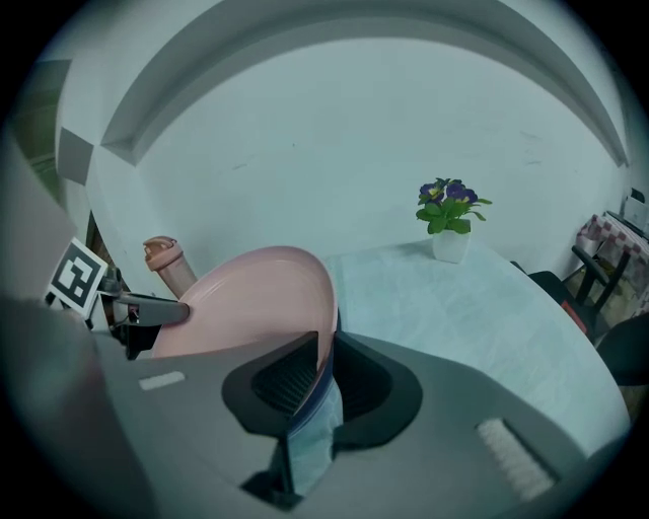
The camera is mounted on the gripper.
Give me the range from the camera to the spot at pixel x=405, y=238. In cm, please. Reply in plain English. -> The distance from the camera to the spot at pixel x=405, y=238 is 43.8cm.
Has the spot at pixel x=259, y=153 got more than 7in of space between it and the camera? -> yes
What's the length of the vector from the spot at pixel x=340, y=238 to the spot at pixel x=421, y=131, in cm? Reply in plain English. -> Measured point to point, the spot at pixel x=340, y=238 and the spot at pixel x=421, y=131 are 37.9cm apart.
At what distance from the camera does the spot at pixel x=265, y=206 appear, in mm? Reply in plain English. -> The spot at pixel x=265, y=206 has a depth from the camera of 425mm.
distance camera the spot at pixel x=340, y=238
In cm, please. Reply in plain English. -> In this image, the depth of the spot at pixel x=340, y=238 is roughly 45.6cm.
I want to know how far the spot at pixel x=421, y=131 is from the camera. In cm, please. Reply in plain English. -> In camera coordinates, the spot at pixel x=421, y=131 has a depth of 29.5cm.
